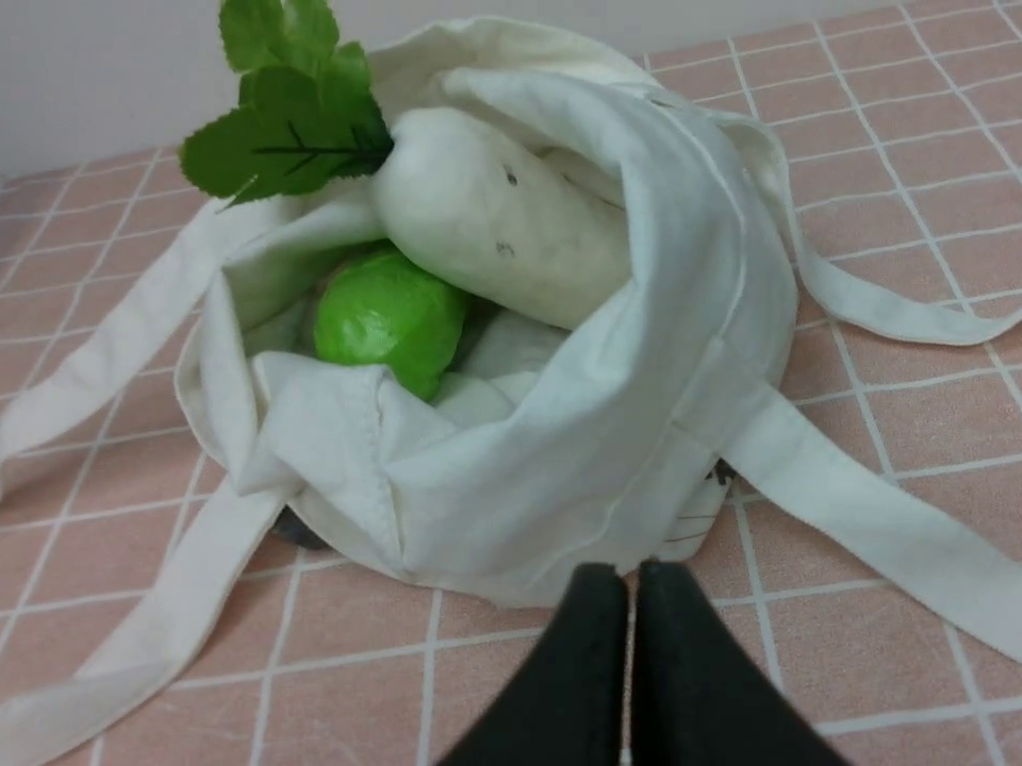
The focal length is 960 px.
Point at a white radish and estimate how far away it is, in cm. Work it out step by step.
Position in the image: (485, 216)
Edge pixels: (455, 286), (538, 158)
Apparent size = √((538 − 455)² + (286 − 158)²) = 153 px
Physical size ≈ 5.1 cm
Distance from the camera = focal length × physical size / apparent size = 960 × 5.1 / 153 = 32.0 cm
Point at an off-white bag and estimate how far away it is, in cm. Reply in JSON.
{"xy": [524, 480], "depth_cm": 22.9}
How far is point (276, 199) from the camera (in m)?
0.316
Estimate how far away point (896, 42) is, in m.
0.526
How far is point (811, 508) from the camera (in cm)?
27.9
